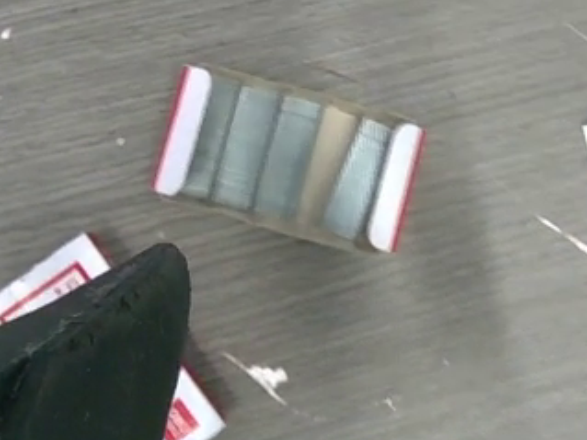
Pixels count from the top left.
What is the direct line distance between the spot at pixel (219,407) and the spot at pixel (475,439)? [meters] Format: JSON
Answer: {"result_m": 0.079}
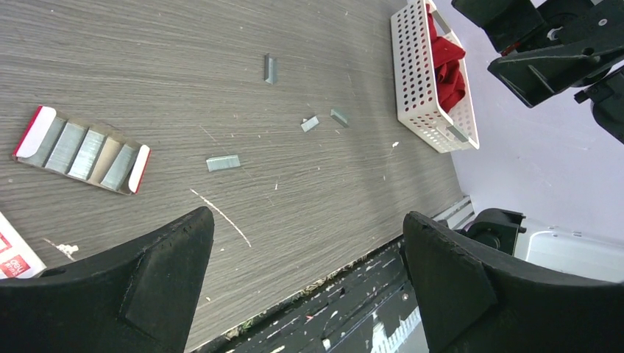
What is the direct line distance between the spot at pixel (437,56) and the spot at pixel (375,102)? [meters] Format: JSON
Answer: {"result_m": 0.195}
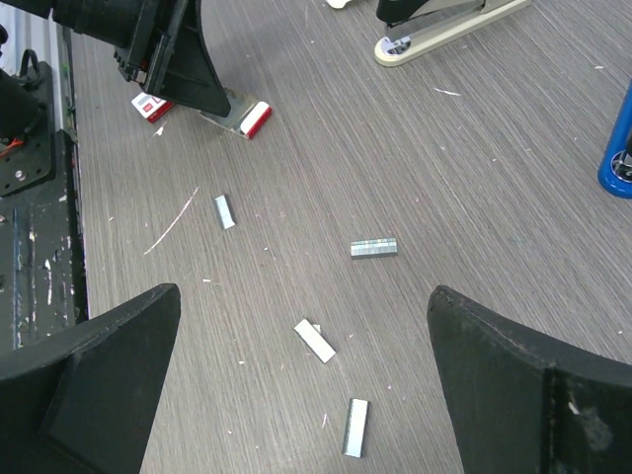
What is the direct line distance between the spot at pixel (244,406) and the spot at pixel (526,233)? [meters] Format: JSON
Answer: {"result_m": 0.244}
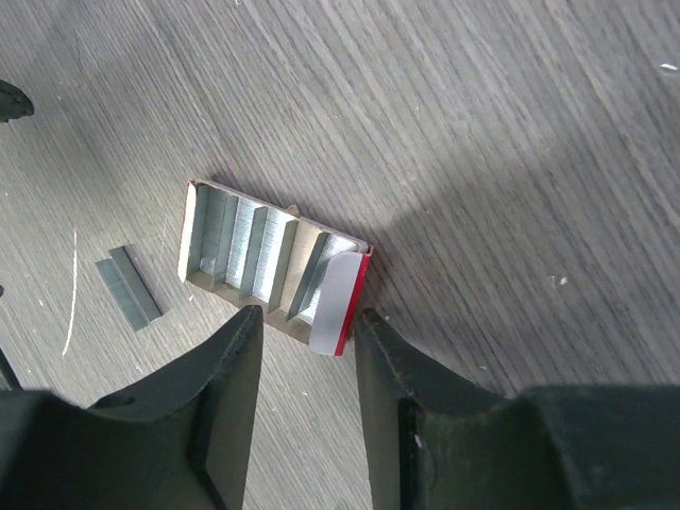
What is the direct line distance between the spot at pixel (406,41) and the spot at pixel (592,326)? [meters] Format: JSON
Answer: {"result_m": 0.092}
